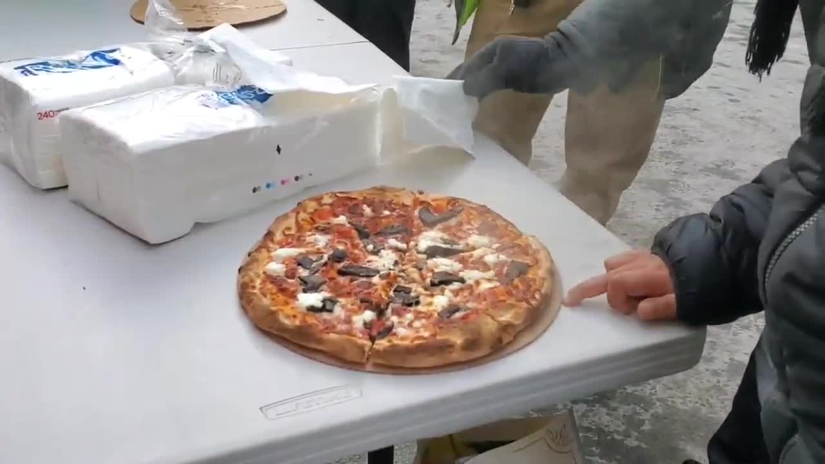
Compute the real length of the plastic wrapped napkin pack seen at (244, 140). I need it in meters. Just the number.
0.45
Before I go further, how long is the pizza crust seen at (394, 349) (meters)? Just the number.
0.28
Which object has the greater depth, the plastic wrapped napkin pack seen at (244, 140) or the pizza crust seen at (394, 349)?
plastic wrapped napkin pack
